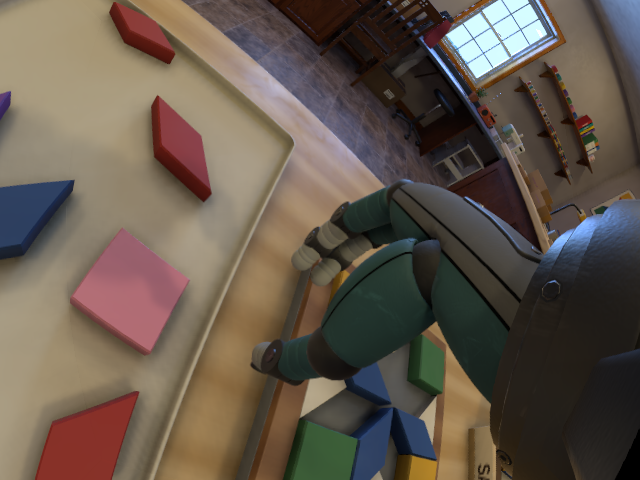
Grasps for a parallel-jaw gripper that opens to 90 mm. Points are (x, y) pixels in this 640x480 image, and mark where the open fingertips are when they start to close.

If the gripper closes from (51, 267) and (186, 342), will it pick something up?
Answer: Yes

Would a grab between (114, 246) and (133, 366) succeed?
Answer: No

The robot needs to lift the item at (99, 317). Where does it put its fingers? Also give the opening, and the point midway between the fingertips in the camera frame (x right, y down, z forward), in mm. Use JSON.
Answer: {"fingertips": [[78, 254], [179, 329]], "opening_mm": 74, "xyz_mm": [-108, 30, 160]}

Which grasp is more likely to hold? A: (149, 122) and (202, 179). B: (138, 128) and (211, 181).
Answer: B

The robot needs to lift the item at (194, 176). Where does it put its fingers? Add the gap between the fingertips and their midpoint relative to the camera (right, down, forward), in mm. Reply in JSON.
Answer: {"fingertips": [[135, 133], [210, 165]], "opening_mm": 65, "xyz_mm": [-110, -68, 219]}

